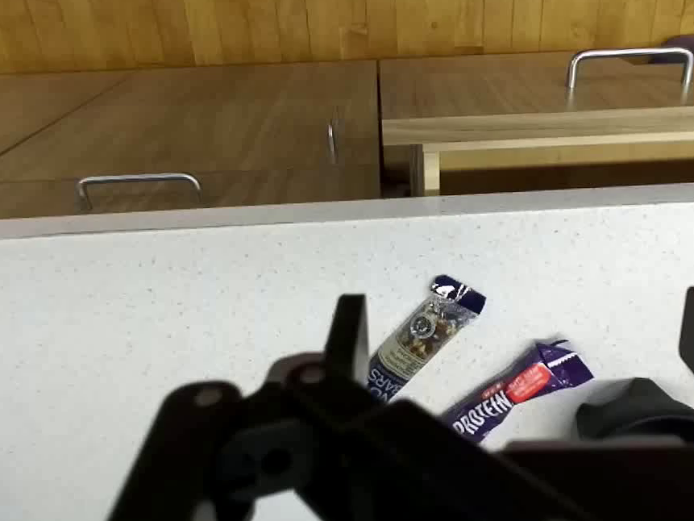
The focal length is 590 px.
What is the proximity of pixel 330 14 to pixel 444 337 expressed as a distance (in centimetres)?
89.4

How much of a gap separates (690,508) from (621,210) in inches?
14.73

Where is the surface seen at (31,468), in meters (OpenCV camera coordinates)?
(-0.273, 0.182, 0.555)

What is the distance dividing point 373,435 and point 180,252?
1.222 feet

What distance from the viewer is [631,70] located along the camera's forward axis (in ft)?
1.721

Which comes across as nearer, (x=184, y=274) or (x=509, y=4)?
(x=184, y=274)

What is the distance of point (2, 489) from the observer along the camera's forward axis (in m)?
0.569

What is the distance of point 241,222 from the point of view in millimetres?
433

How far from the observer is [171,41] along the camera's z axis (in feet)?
3.921

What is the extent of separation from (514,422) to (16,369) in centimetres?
41.1

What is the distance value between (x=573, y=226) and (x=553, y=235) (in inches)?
0.64

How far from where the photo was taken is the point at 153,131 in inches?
30.35

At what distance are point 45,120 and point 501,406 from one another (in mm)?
740

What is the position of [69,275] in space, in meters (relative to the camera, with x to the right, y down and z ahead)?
(-0.199, 0.010, 0.454)

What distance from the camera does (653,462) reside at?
8.6cm

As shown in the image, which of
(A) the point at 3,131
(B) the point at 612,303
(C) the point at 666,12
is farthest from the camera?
(C) the point at 666,12

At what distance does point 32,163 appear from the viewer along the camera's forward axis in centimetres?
69.4

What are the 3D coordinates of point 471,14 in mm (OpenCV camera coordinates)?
(248, -488, 1138)

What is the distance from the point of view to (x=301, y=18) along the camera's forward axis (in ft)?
3.809

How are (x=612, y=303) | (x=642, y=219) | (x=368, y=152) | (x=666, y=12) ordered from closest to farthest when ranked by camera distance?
(x=642, y=219), (x=612, y=303), (x=368, y=152), (x=666, y=12)

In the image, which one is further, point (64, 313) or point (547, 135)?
point (64, 313)

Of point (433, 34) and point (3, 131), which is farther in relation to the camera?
point (433, 34)

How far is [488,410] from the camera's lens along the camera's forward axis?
1.559 feet
